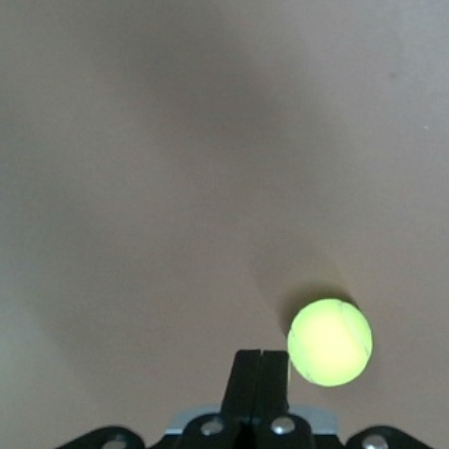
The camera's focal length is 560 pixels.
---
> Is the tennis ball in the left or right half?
Right.
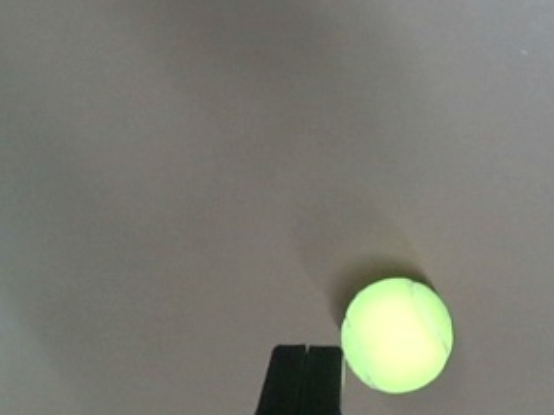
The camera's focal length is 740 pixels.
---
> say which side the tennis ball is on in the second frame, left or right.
Right.
